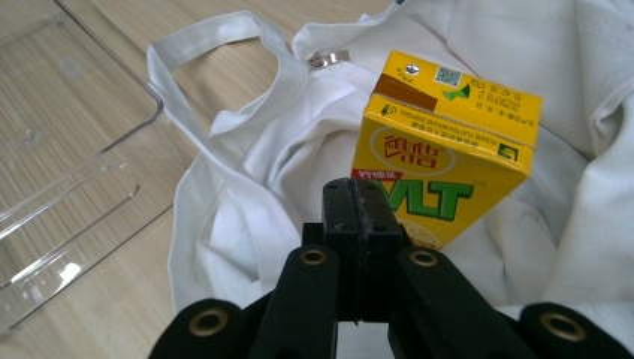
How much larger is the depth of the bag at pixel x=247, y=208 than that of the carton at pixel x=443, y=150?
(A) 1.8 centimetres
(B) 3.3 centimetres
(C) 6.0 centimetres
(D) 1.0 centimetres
C
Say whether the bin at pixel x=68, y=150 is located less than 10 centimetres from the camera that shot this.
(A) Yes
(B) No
B
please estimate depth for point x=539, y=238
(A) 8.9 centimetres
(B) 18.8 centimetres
B
